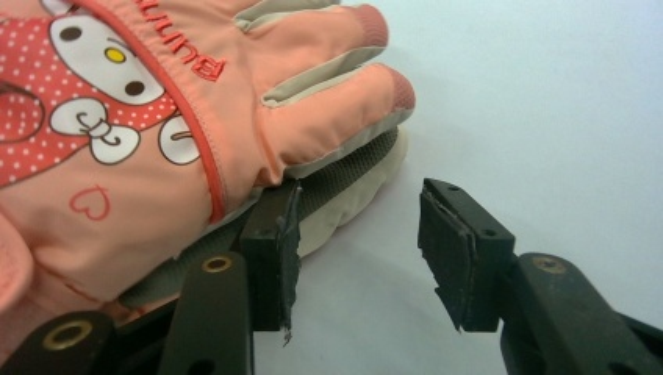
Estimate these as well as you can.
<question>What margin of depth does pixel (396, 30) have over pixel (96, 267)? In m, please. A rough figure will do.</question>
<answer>0.15</answer>
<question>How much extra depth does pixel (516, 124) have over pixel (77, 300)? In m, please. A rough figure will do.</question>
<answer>0.10</answer>
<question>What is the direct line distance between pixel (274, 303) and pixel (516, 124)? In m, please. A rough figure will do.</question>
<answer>0.16</answer>
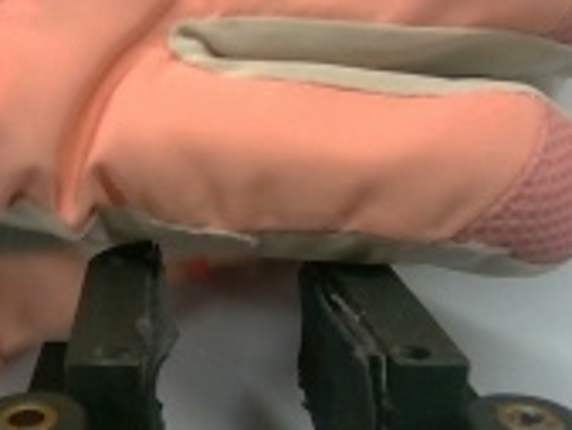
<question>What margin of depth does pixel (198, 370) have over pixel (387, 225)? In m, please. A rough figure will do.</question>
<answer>0.05</answer>
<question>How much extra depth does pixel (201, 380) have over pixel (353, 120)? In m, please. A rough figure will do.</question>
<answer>0.05</answer>
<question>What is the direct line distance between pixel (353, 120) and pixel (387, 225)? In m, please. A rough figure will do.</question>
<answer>0.01</answer>
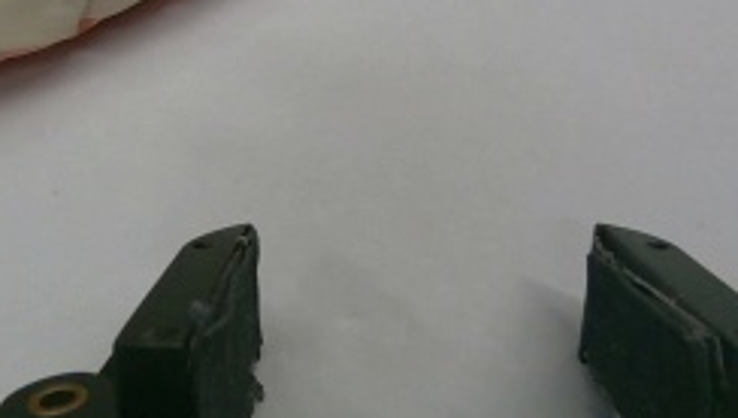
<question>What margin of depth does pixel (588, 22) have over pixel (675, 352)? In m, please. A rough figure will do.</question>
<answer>0.08</answer>
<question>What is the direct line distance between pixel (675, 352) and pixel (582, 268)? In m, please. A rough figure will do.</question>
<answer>0.05</answer>
